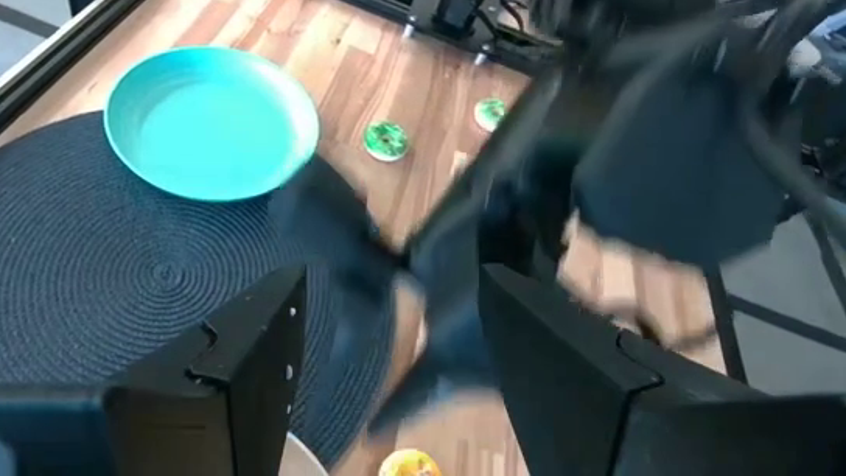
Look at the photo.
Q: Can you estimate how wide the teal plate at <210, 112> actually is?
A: About 20.2 cm.
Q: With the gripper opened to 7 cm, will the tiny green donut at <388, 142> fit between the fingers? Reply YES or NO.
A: YES.
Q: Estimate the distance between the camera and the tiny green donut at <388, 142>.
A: About 57.1 cm.
